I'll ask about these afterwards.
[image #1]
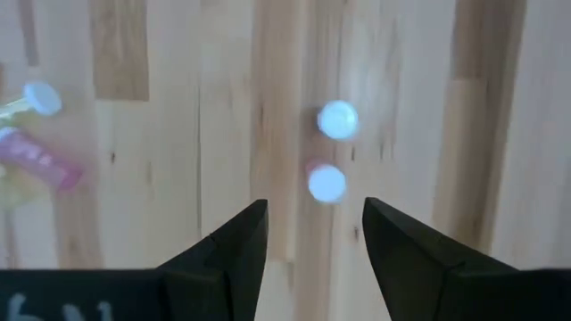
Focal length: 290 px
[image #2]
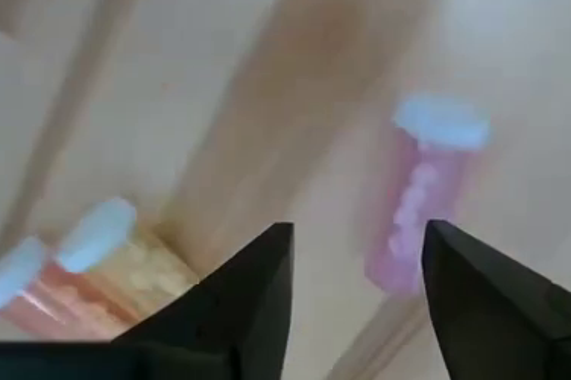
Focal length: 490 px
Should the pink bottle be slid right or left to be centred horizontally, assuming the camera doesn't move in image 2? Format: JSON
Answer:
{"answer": "left"}
